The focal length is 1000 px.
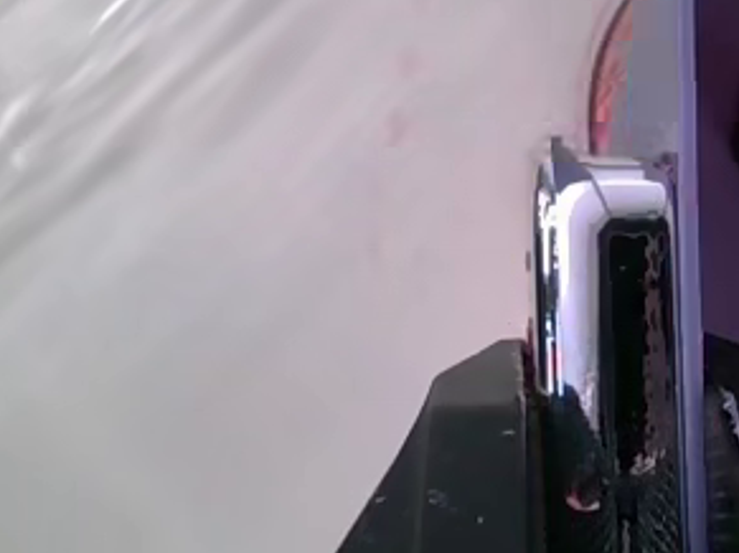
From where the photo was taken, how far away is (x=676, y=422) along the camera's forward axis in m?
0.07

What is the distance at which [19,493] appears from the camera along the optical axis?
21.9 centimetres

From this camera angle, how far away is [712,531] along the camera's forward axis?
6.9 cm

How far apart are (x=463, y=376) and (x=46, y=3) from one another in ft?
0.59

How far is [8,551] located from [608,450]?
0.18 metres

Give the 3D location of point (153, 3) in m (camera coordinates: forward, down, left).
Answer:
(0.231, -0.061, 0.047)

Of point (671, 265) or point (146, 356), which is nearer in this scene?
point (671, 265)

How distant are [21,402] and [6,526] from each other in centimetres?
2.6

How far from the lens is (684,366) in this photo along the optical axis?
7.2cm

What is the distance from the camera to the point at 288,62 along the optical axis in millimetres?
229

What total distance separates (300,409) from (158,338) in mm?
34

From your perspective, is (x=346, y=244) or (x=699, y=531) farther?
(x=346, y=244)

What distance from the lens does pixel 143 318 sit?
0.22 metres

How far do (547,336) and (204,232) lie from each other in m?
0.16

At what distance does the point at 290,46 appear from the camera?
22.9 centimetres

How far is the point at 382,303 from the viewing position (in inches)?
8.61

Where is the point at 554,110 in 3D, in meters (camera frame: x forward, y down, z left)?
(0.222, -0.038, -0.042)

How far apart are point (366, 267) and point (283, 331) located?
0.02 meters

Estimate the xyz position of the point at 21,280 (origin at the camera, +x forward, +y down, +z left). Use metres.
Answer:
(0.226, 0.001, 0.074)

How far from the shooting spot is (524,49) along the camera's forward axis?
22.4 centimetres
